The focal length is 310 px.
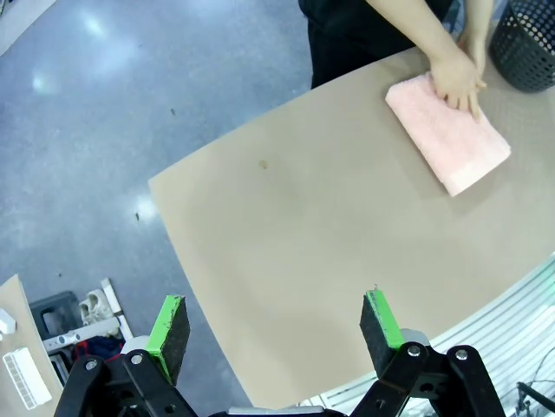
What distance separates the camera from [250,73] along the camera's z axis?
1.636m

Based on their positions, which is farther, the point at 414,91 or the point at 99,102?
the point at 99,102

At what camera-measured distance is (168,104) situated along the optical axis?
5.557 ft

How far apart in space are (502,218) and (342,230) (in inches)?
14.87

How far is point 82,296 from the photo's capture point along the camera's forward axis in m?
1.673

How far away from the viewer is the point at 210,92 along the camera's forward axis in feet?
5.453

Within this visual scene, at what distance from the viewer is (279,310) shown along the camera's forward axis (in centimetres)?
63.2

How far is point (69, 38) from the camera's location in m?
1.899

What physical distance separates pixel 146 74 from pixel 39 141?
1016 mm

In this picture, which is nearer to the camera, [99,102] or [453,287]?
[453,287]

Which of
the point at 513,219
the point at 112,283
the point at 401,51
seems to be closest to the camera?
the point at 513,219

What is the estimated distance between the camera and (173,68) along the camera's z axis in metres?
1.715

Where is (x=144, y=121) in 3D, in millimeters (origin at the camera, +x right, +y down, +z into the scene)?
(-789, -548, 1708)

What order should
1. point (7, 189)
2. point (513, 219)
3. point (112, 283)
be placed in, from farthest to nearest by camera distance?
point (7, 189) → point (112, 283) → point (513, 219)

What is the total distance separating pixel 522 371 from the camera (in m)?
0.654

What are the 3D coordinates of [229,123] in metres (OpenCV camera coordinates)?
(-0.255, -0.478, 1.626)

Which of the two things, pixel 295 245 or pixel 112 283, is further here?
pixel 112 283

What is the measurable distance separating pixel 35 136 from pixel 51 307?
4.178ft

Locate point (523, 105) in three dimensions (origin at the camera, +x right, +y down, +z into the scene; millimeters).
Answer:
(624, -273, 589)

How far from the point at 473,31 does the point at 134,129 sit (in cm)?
175.9

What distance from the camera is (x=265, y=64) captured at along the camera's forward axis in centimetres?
162.7

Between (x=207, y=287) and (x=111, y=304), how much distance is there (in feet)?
4.293

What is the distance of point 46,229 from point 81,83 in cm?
105.7
